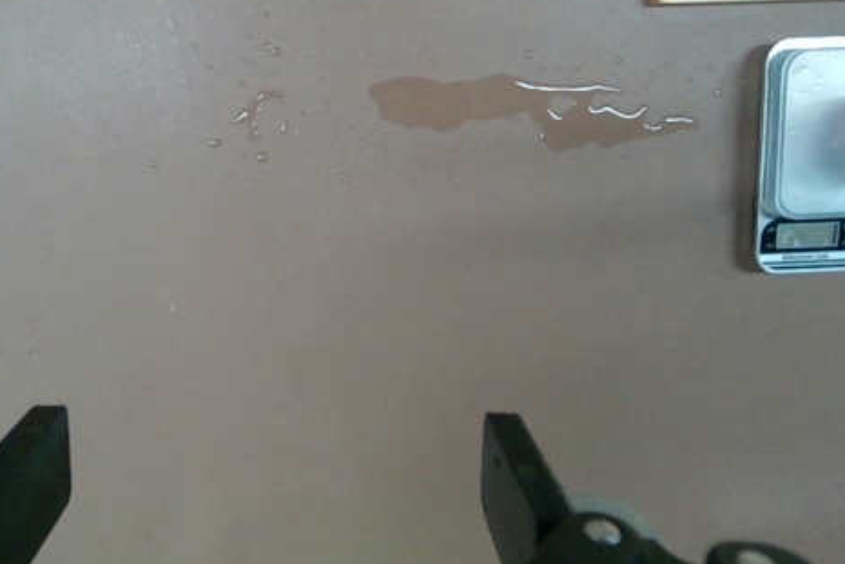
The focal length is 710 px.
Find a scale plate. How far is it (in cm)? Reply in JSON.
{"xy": [825, 182], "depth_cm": 58.9}
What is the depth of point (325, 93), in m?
0.61
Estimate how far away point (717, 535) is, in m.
0.68
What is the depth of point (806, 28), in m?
0.60
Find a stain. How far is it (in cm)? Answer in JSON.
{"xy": [572, 115], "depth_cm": 61.7}
